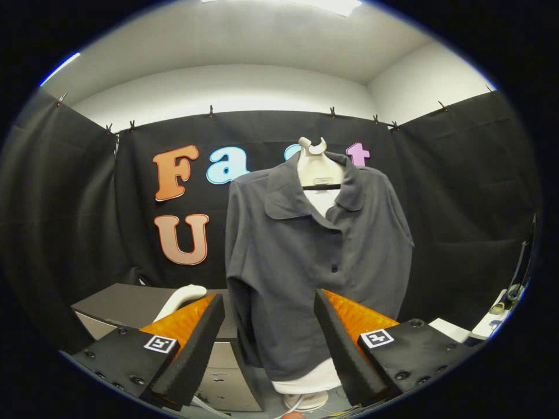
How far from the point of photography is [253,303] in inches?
13.60

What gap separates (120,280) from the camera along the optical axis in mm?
813

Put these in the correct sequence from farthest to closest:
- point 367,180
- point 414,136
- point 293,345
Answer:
point 414,136 → point 367,180 → point 293,345

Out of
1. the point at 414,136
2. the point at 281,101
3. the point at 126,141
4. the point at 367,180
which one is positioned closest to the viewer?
the point at 367,180

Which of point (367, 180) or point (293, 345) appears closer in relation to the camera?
point (293, 345)

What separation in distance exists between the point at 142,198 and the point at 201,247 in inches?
21.60

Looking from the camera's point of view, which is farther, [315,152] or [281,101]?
[281,101]

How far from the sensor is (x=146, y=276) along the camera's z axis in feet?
3.280

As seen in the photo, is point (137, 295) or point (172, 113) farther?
point (172, 113)

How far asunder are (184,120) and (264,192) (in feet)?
3.633

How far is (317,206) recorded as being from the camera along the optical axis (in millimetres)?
421

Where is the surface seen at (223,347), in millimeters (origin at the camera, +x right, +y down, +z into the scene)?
(-123, 359, 309)

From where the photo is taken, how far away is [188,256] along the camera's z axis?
102.1 centimetres

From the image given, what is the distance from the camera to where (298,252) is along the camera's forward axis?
39.9cm

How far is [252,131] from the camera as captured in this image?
1115 mm

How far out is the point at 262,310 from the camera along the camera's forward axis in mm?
341

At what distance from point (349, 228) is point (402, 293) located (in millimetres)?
270

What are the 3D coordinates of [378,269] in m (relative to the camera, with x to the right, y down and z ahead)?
(0.253, 0.168, 0.413)

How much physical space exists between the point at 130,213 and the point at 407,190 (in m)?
1.978

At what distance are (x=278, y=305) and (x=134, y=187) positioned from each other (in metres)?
1.240

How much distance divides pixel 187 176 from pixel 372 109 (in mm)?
1884

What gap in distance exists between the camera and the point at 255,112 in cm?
113.3

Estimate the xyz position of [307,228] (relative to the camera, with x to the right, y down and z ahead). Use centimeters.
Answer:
(6.0, 4.7, 40.8)
